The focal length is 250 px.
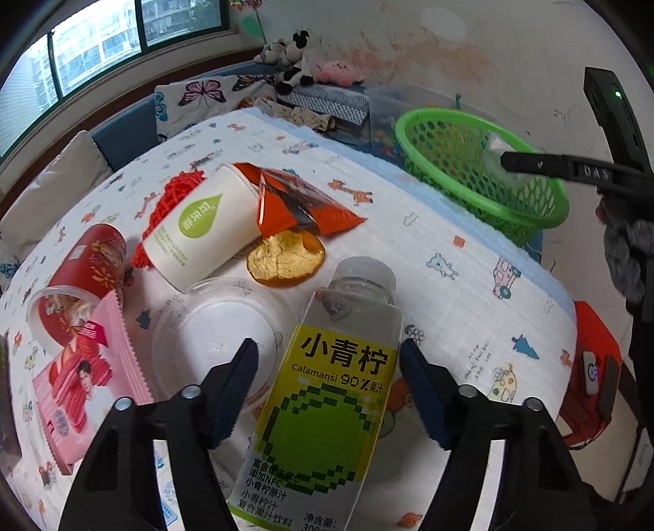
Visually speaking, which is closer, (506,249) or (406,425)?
(406,425)

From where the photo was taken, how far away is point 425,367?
8.9 centimetres

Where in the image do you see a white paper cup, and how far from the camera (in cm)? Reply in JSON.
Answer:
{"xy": [200, 237], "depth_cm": 14.5}

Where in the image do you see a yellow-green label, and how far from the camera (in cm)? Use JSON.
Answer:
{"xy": [327, 429], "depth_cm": 9.0}

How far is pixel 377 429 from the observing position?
9.1cm

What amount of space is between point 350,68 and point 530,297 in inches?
47.88

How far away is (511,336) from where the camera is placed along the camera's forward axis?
15.4cm

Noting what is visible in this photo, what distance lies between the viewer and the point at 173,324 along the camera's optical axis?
16.3cm

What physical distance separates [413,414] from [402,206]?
0.187 metres

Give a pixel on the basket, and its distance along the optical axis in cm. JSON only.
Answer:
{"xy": [450, 119], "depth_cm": 32.9}

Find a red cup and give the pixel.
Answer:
(78, 282)

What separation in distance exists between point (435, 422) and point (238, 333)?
0.134 meters

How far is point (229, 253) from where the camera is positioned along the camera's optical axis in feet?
0.548

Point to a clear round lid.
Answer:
[221,327]

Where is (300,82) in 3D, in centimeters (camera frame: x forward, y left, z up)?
(93.9, 12.3, 94.5)

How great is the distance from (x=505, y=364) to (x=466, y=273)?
0.082 meters

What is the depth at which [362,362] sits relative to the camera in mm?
107

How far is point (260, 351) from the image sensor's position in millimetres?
154

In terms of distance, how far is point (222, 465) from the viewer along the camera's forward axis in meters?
0.110

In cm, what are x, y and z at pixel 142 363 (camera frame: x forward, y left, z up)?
(14.3, 13.8, -6.4)

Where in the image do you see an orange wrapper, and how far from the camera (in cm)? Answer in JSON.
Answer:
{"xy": [303, 204], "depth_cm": 16.7}

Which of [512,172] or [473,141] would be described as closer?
[512,172]

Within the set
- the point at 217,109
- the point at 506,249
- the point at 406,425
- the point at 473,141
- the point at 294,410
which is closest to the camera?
the point at 294,410
